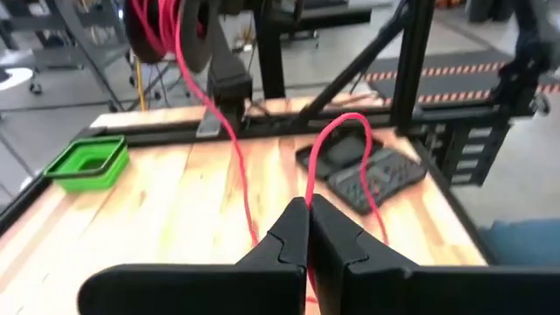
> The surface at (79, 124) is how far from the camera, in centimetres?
Approx. 230.3 centimetres.
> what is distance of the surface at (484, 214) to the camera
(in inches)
Approx. 52.9 inches.
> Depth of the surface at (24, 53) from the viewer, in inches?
Approx. 101.9 inches.
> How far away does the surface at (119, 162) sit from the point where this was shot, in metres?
Approx. 0.569 metres.
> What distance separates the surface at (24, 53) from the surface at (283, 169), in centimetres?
Approx. 329.2 centimetres.
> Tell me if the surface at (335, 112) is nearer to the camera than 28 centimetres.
No.
